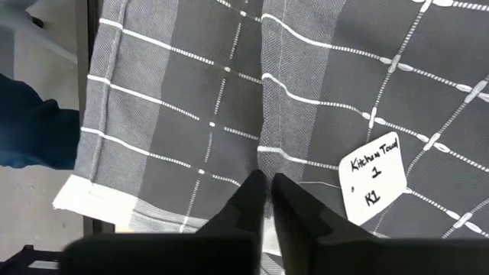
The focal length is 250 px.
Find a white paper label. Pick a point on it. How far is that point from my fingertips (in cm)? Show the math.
Where the fingertips would meet: at (269, 180), depth ~ 10.9 cm
White paper label: at (374, 179), depth ~ 14.7 cm
Forward = object depth - fingertip depth = 14.7 - 10.9 = 3.8 cm
Right of the fingertips ~ 6.7 cm
Down from the fingertips ~ 0.6 cm
Distance = sqrt(forward**2 + right**2 + down**2) = sqrt(3.8**2 + 6.7**2 + 0.6**2) = 7.7 cm
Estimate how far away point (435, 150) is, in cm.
14.4
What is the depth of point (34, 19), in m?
0.88
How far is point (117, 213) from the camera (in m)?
0.15
